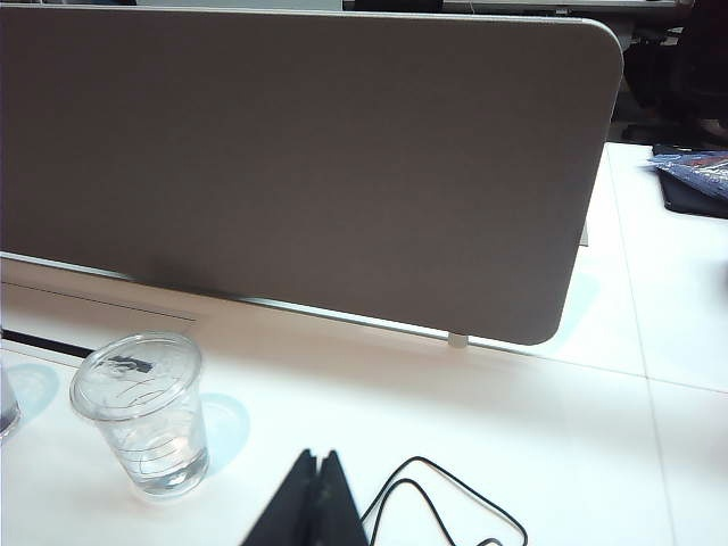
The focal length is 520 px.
the taller cup at pixel (142, 411) tip-to-tip length (centimetres): 13.9
width across the taller cup at pixel (142, 411) (centimetres): 8.9
the taller cup at pixel (142, 411) z distance from camera (centimetres): 37.6
